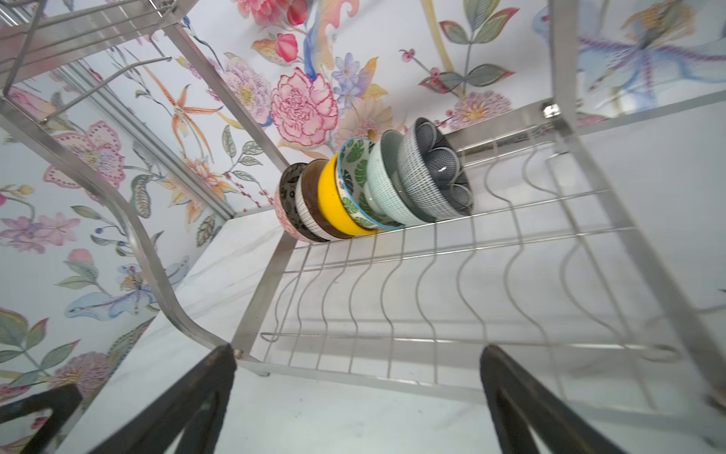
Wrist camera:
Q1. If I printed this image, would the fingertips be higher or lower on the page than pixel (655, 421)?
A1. Higher

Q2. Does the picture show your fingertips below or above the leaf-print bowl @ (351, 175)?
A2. Below

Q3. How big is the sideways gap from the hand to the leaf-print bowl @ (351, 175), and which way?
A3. 0.6cm left

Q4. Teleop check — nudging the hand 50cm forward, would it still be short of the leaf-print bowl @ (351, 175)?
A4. No

